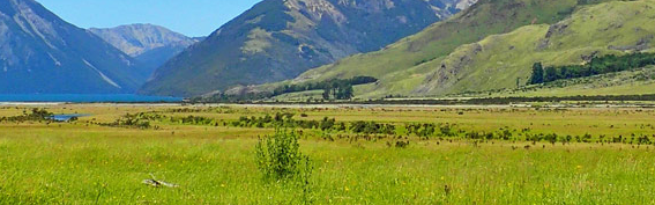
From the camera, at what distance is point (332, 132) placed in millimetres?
64623

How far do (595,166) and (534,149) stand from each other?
12.5 metres

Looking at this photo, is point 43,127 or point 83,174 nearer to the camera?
point 83,174

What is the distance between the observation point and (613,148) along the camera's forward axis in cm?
4083

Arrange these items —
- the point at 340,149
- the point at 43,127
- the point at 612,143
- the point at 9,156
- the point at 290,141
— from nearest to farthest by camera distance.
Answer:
the point at 290,141, the point at 9,156, the point at 340,149, the point at 612,143, the point at 43,127

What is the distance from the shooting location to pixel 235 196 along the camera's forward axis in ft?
51.2

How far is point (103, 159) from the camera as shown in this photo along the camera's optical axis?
84.6 feet

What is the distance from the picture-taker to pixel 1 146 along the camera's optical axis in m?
32.2

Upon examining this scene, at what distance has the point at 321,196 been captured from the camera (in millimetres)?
16187

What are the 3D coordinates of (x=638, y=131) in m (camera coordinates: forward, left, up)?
(73.79, -26.83, -2.52)

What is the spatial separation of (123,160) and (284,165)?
8.31 meters

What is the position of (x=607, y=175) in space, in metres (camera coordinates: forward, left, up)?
(23.04, -7.57, -2.02)

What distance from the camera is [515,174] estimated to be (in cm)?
2255

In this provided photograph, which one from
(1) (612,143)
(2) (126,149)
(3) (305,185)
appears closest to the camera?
(3) (305,185)

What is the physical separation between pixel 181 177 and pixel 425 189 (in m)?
6.32

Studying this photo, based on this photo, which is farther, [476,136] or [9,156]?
[476,136]

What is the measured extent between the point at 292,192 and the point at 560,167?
41.5ft

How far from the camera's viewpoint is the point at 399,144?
4156 centimetres

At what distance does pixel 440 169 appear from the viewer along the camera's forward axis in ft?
80.0

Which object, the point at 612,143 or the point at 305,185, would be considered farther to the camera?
the point at 612,143

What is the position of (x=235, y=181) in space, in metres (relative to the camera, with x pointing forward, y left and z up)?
(19.19, 2.37, -2.00)

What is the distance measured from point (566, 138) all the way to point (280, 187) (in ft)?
151

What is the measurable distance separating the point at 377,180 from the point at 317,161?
25.4ft
